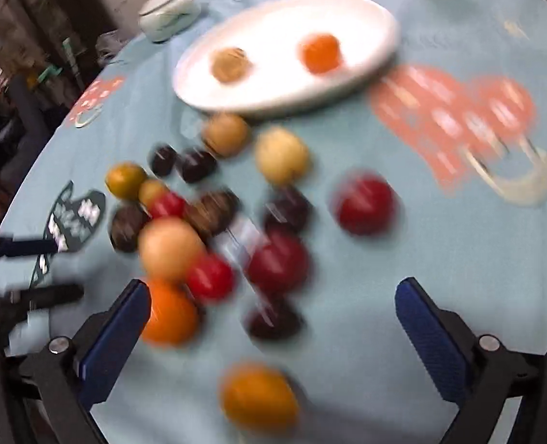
Compare the surface at [128, 383] with the surface at [354, 28]: which one is closer to the camera? Answer in JSON.
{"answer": "surface at [128, 383]"}
What is the depth value of the surface at [468, 270] in centimeters? Round it. Answer in JSON.
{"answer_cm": 15}
how far away is the surface at [240, 285] from the camera in this shot
Use centimeters. Round it. Answer in JSON.
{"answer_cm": 20}
i need the depth for the surface at [261, 307]
Use centimeters. Round it. Answer in JSON.
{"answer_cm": 16}
Which is at a greater distance from the camera, the surface at [100, 335] or the surface at [218, 239]? Answer in JSON.
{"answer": "surface at [218, 239]"}
How far are the surface at [354, 28] and the surface at [218, 239] from each other in centimeters? Round it. Answer in JSON.
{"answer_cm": 28}
Can you estimate how far the surface at [261, 307] is from the surface at [240, 285] in centimeters? Round it. Answer in JSON.
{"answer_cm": 4}
I'd like to know the distance between the surface at [128, 383] and the surface at [468, 270]. Use centimeters. Round it. Answer in JSON.
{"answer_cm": 25}
